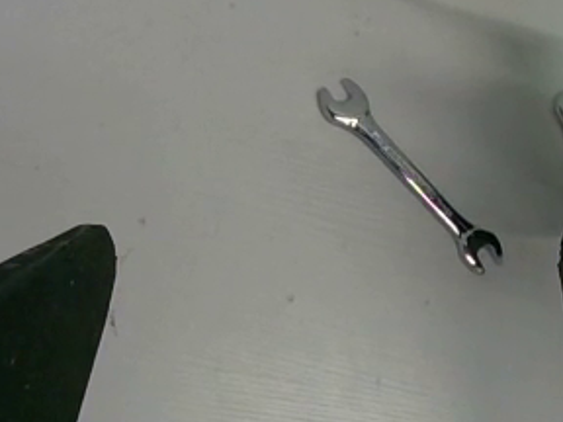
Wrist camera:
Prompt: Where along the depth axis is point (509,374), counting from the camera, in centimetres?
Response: 45.5 centimetres

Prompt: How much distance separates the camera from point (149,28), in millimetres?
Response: 459 millimetres

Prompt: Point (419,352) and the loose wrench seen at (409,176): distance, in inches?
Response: 4.2 inches

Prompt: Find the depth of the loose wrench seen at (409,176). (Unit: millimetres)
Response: 474 millimetres

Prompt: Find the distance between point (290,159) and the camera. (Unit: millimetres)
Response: 458 millimetres

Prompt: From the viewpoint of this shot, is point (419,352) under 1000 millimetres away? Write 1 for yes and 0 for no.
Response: 1

